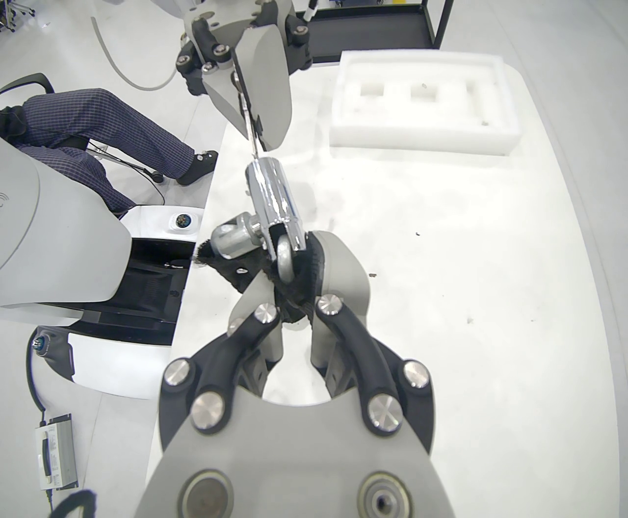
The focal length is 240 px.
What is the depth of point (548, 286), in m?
0.290
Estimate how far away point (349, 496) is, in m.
0.044
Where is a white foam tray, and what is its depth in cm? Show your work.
Location: (398, 99)
Edge pixels: (334, 95), (514, 105)
Size in pixels = sqrt((514 - 334)^2 + (105 - 95)^2) = 180 px
Real size: about 30.1 cm
Depth = focal length * real size / size in pixels = 240 * 30.1 / 180 = 40.1 cm
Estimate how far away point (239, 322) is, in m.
0.086
